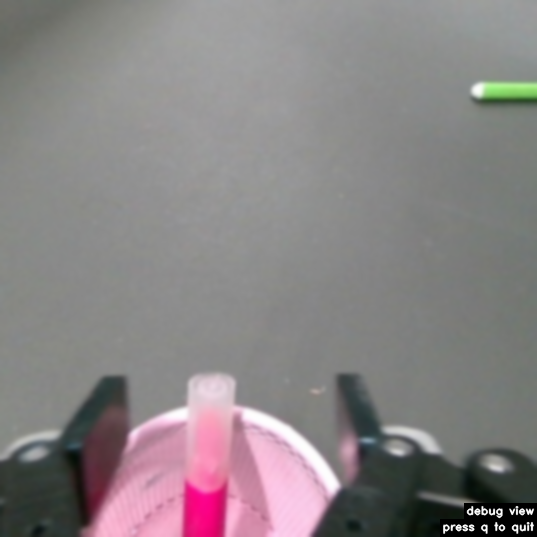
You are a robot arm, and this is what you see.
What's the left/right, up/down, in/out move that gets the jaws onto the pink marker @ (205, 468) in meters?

0.010 m to the left, 0.021 m down and 0.009 m forward

